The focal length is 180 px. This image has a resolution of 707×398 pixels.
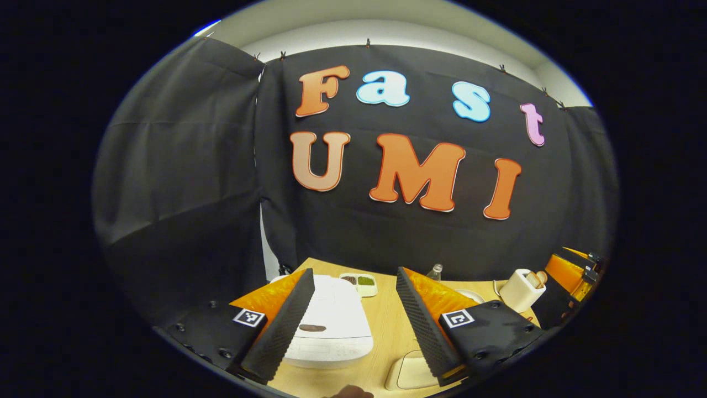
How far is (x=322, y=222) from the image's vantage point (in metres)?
0.864

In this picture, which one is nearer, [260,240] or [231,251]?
[231,251]

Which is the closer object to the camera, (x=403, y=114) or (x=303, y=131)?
(x=403, y=114)

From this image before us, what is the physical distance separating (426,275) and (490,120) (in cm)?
85.0

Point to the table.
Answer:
(386, 337)

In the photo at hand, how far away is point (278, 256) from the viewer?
108.2 centimetres

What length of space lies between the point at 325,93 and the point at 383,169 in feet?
1.745

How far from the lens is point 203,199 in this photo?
53.7 centimetres

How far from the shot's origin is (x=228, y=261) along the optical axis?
729mm

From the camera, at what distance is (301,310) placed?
0.100 m

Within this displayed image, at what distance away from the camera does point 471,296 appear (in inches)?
20.63

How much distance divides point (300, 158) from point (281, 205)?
0.357 meters

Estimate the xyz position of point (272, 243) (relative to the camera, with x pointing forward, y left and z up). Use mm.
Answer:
(1046, 531, -316)

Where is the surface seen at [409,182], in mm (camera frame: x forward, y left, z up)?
(667, -222, 83)

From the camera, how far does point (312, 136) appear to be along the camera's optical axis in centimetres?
78.3

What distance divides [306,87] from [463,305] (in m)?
1.056

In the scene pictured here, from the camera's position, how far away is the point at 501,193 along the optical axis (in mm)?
537
